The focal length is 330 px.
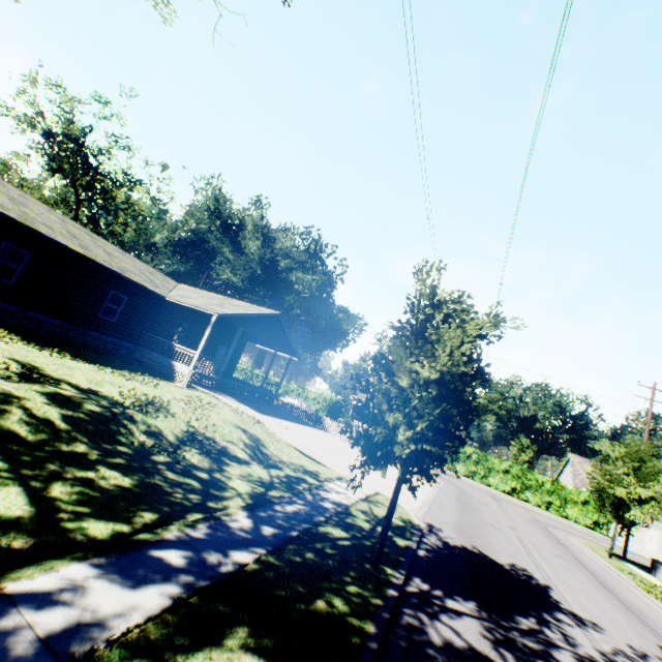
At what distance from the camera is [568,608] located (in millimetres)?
8805

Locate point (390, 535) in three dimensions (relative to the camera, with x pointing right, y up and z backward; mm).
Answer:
(1595, -5478, -8875)

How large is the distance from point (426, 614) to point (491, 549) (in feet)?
24.7

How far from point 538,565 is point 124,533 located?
45.6 ft

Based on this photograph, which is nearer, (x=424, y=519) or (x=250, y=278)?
(x=424, y=519)

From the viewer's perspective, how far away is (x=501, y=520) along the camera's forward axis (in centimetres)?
1841

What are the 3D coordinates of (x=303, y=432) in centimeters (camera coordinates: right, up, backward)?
(-167, -621, -2019)

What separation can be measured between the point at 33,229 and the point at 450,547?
19876mm

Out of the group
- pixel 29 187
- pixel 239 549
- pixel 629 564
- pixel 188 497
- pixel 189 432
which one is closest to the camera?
pixel 239 549

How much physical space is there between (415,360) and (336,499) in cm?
555

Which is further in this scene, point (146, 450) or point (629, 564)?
point (629, 564)

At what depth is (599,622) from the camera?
8703 millimetres

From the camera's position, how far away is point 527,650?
5.95 m

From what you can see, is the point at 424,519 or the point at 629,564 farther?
the point at 629,564

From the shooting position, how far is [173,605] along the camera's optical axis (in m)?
3.77

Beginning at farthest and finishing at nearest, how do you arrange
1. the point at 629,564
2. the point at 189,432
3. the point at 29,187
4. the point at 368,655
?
the point at 29,187, the point at 629,564, the point at 189,432, the point at 368,655

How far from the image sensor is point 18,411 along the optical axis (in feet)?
21.6

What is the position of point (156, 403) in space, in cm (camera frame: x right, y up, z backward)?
(-576, -241, -1093)

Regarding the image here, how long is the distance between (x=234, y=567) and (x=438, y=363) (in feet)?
16.0

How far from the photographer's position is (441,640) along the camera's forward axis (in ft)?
17.2

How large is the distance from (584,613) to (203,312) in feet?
70.3

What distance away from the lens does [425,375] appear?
674 centimetres

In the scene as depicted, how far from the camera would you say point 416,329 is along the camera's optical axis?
773 cm
